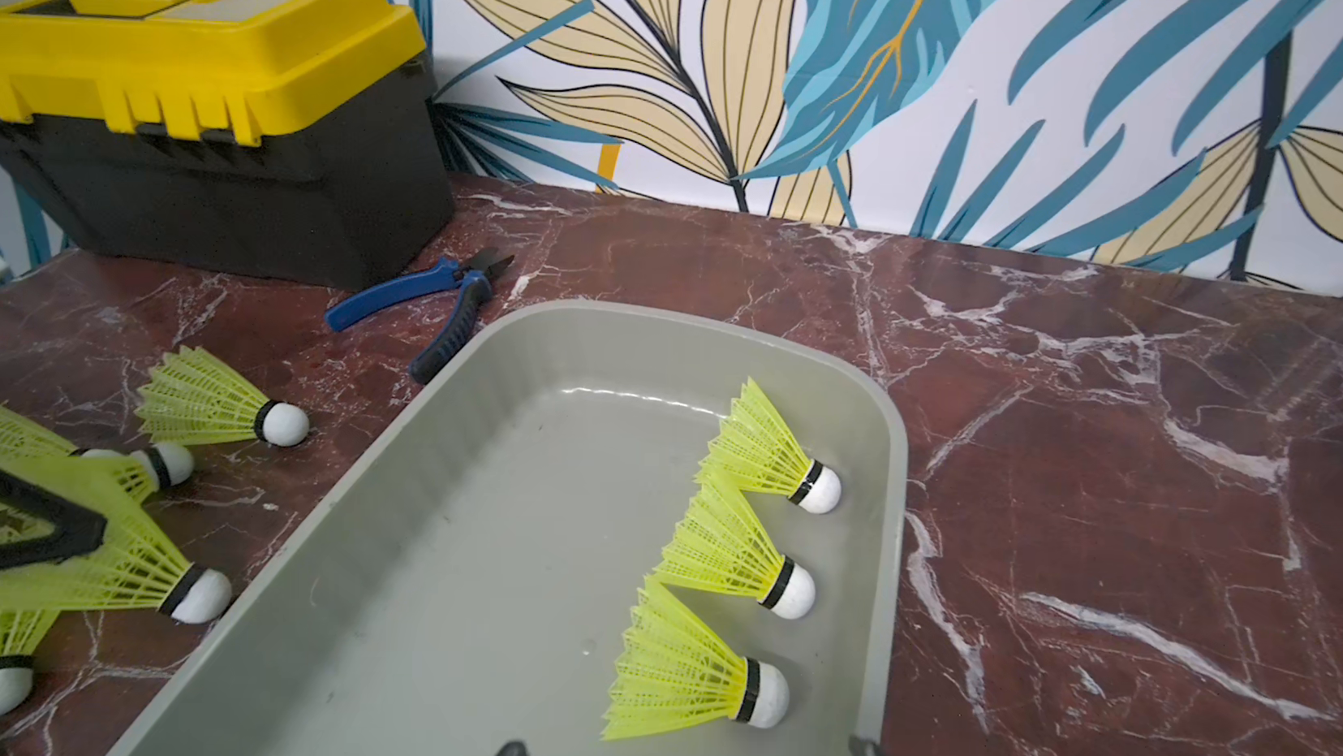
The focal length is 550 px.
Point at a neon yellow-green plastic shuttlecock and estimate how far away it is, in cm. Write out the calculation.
Pixel: (684, 684)
Edge pixels: (619, 657), (788, 696)
Apparent span = √((788 − 619)² + (696 − 657)²) = 173 px
True span ≈ 7.7 cm
Distance from the camera = focal length × true span / apparent span = 550 × 7.7 / 173 = 24.5 cm
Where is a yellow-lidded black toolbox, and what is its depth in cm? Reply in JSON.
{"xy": [208, 119], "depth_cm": 34.9}
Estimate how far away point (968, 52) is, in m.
0.429
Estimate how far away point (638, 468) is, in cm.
34.4
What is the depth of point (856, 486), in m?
0.313
